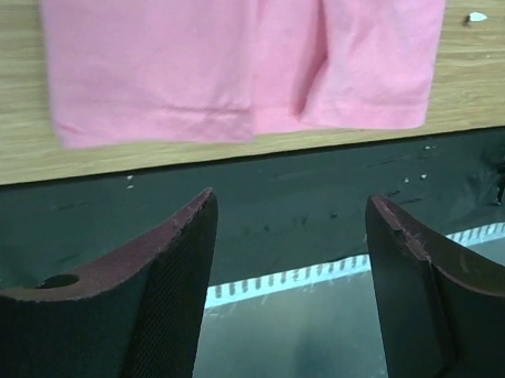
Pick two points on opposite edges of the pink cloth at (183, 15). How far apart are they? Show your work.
Actual span ≈ 24.9 cm
Edge pixels: (43, 15), (442, 15)
Span in pixels = 442 - 43 = 399 px
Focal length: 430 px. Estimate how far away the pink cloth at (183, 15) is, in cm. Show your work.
Distance from the camera = focal length × actual span / span in pixels = 430 × 24.9 / 399 = 26.8 cm
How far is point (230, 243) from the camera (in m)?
0.322
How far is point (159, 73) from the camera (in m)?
0.254
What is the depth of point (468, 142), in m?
0.374
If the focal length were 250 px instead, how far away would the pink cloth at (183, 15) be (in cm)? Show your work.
Distance from the camera = focal length × actual span / span in pixels = 250 × 24.9 / 399 = 15.6 cm
